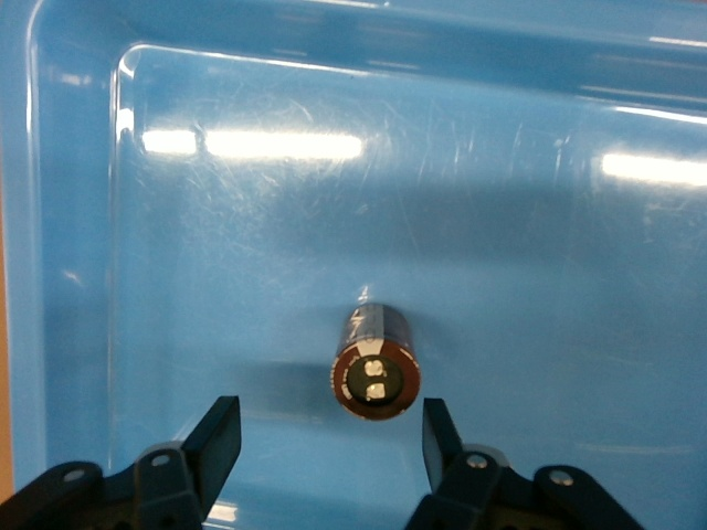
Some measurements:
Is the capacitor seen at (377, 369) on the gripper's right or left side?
right
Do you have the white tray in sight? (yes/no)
no
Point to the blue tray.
(496, 198)
